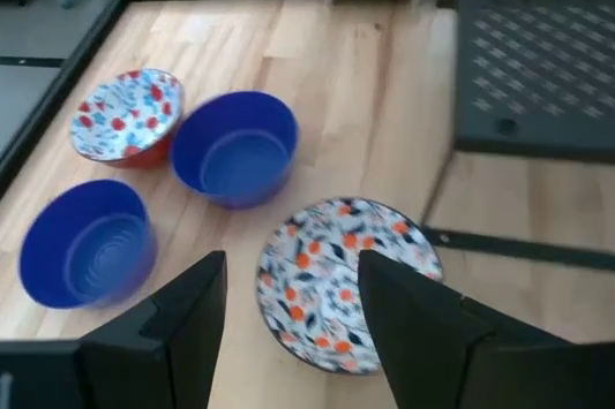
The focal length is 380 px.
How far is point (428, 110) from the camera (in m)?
0.367
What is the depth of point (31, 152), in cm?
44.9
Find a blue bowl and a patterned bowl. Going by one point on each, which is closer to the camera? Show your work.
Blue bowl: at (233, 145), depth ~ 39.0 cm
Patterned bowl: at (308, 263), depth ~ 29.4 cm
Compare the depths: 29.4 < 39.0
Answer: patterned bowl
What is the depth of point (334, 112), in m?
0.389
